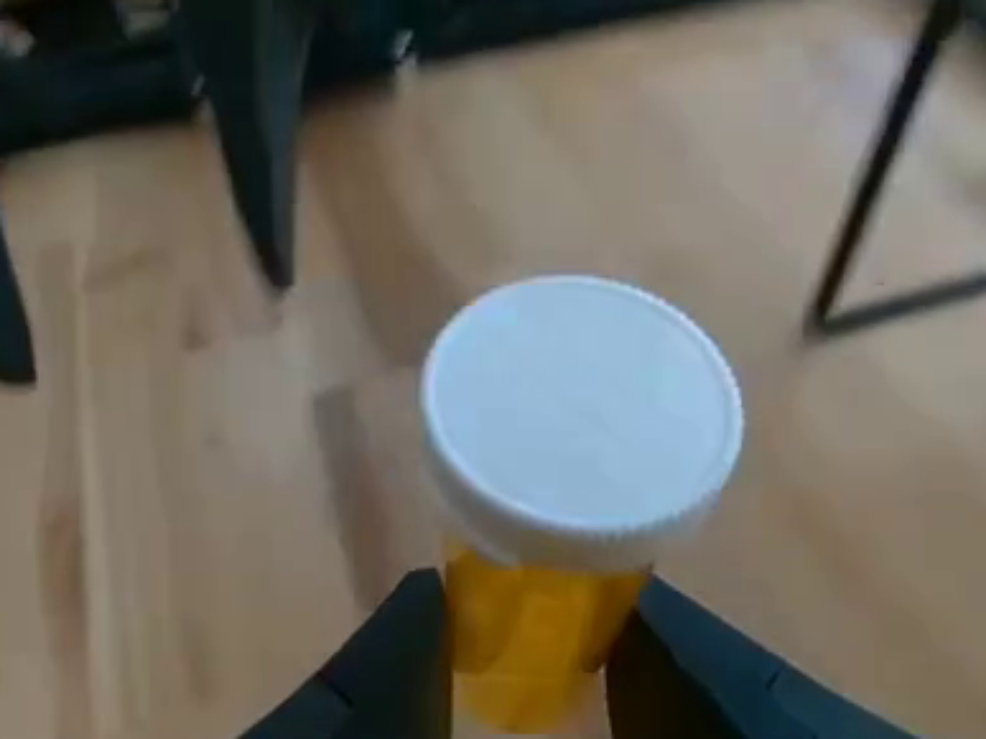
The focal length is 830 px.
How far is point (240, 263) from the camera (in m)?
0.381
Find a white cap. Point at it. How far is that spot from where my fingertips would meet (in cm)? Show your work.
Where the fingertips would meet: at (533, 602), depth: about 10.9 cm
White cap: at (579, 398), depth: about 6.9 cm
Forward = object depth - fingertip depth = 6.9 - 10.9 = -4.0 cm
Right of the fingertips: about 0.0 cm
Down from the fingertips: about -2.4 cm
Straight-line distance = sqrt(forward^2 + right^2 + down^2) = sqrt((-4.0)^2 + 0.0^2 + (-2.4)^2) = 4.7 cm
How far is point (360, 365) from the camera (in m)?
0.338
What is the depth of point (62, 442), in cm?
32.2
